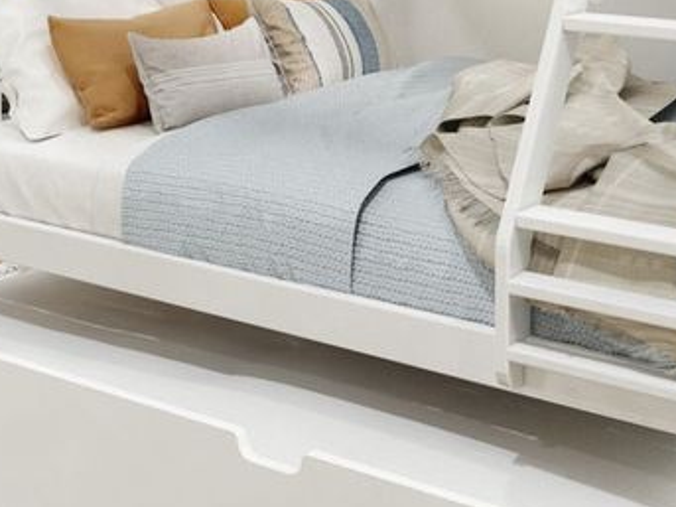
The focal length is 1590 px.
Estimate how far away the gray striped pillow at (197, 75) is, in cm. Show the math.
Endpoints: (141, 85), (270, 50)
Real size ≈ 26.2 cm
Apparent size = √((270 - 141)² + (85 - 50)²) = 134 px
Depth = focal length · real size / apparent size = 1590 · 26.2 / 134 = 310.9 cm
